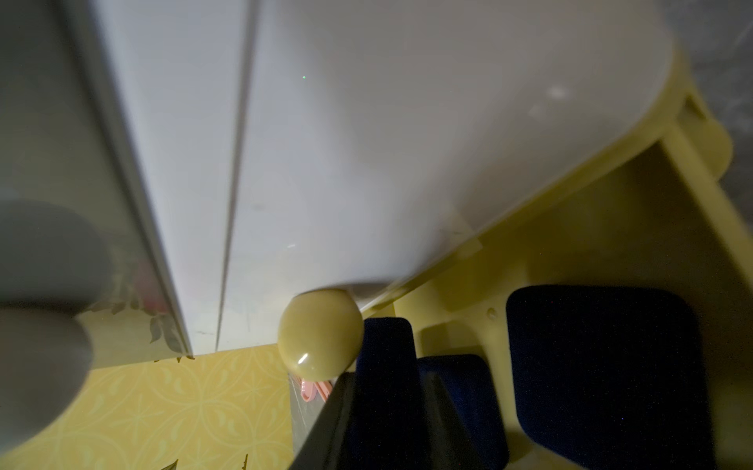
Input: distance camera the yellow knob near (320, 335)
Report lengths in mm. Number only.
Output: 84
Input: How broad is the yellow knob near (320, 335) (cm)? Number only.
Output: 2.9
